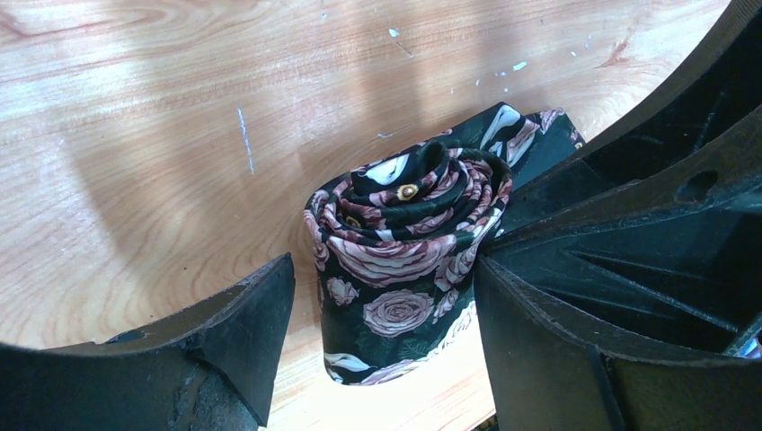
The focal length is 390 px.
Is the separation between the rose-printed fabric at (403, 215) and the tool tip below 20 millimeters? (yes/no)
No

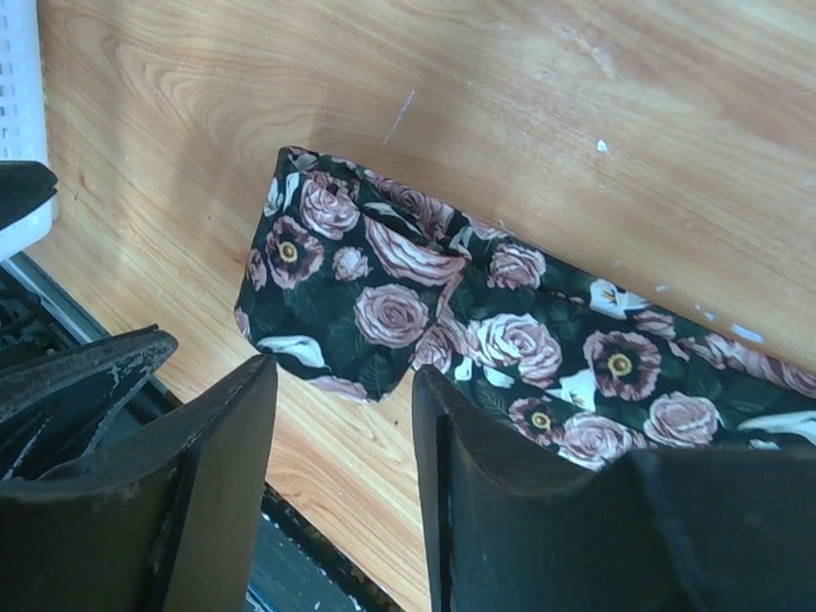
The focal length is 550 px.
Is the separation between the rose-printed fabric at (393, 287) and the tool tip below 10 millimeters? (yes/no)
No

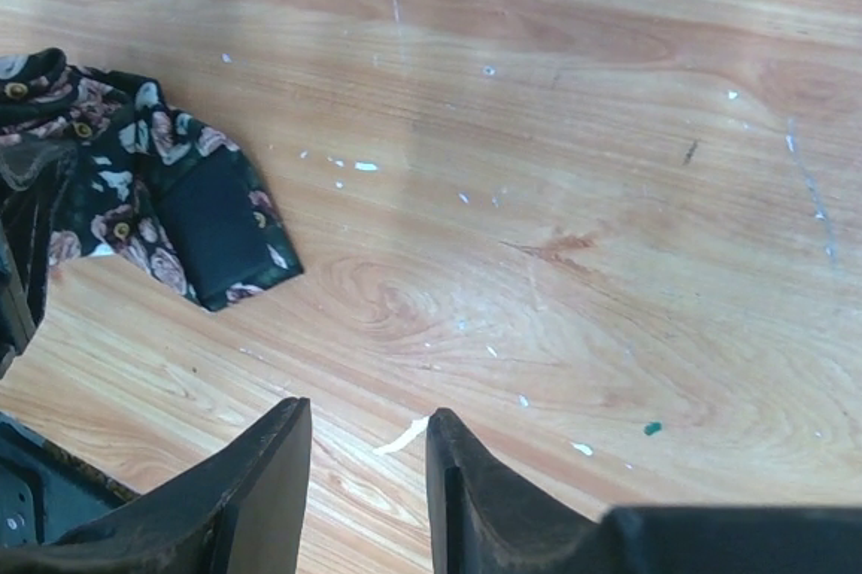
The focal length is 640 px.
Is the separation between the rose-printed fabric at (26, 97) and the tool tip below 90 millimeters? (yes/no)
No

